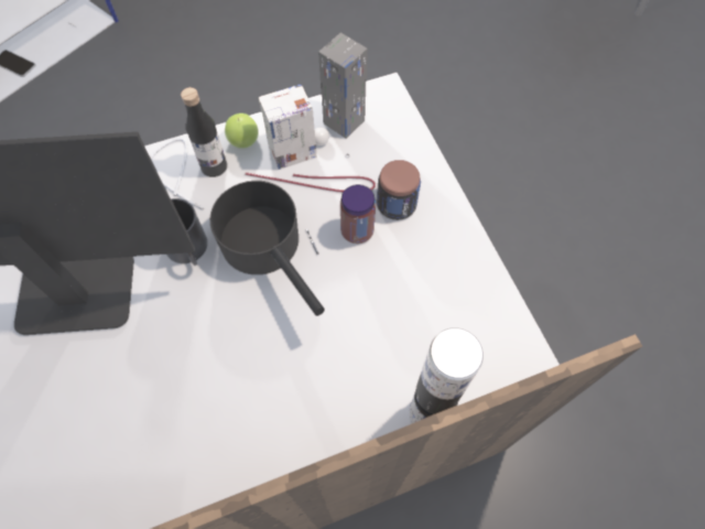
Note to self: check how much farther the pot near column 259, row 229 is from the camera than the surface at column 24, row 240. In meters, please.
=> roughly 0.31 meters
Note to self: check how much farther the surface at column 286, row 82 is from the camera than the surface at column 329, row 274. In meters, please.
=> roughly 1.04 meters
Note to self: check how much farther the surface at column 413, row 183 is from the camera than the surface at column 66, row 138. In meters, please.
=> roughly 0.40 meters
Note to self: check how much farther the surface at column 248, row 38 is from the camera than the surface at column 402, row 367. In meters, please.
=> roughly 1.22 meters
